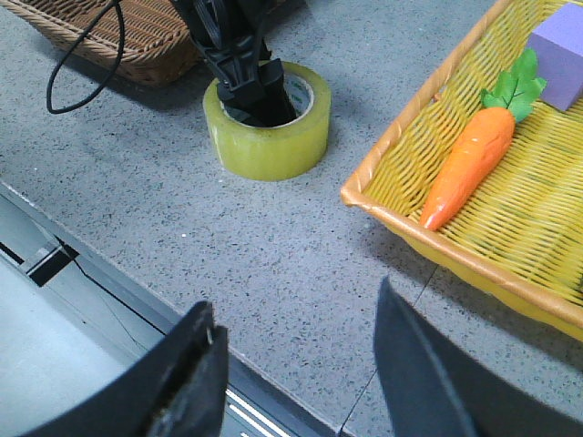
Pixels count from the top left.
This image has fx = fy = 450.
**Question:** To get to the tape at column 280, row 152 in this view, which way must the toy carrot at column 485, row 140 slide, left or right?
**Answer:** Left.

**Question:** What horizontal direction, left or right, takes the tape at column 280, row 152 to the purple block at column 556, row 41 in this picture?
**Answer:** Right.

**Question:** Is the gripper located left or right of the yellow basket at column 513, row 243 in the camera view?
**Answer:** Left.

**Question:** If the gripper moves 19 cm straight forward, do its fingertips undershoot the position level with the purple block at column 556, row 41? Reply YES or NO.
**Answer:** YES.

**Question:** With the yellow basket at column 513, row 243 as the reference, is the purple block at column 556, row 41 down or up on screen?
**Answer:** Up.

